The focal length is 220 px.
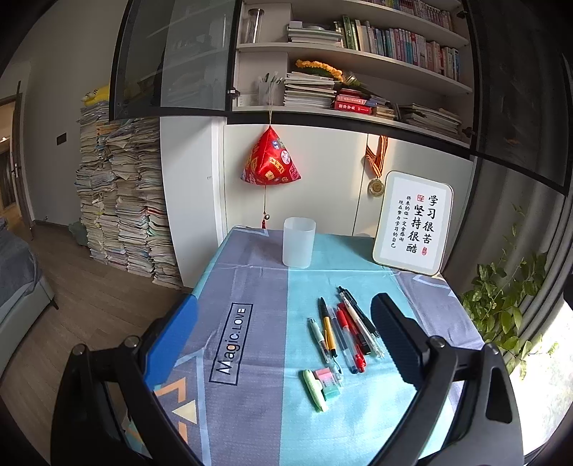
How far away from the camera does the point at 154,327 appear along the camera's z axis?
7.2 cm

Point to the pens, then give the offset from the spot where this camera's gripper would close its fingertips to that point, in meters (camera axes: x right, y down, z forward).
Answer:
[346,333], offset (0.098, 0.129, 0.197)

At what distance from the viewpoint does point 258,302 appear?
38.5cm

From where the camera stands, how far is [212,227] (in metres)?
0.836

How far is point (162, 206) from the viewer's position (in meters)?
0.909

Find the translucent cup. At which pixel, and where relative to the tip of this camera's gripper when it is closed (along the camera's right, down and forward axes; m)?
(299, 243), offset (0.025, -0.016, 0.330)

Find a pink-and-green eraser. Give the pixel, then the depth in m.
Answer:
(328, 381), 0.248 m

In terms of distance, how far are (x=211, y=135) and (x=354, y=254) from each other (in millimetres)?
599

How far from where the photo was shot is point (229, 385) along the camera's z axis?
236 millimetres

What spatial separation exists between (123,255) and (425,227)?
1.518 m

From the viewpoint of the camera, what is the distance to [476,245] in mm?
721

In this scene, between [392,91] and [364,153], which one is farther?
[392,91]

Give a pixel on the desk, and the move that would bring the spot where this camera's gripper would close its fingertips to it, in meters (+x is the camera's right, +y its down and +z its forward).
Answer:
(251, 412), offset (-0.045, 0.186, 0.072)

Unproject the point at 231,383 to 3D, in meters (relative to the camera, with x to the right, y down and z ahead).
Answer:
(-0.076, 0.201, 0.238)

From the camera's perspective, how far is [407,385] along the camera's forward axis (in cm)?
22.9

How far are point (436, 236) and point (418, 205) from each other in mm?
91

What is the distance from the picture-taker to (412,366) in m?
0.061

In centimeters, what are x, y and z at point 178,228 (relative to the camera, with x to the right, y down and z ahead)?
(-46.7, -2.5, 85.5)

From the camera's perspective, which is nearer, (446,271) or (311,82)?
(311,82)

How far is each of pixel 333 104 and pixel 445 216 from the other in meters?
0.537
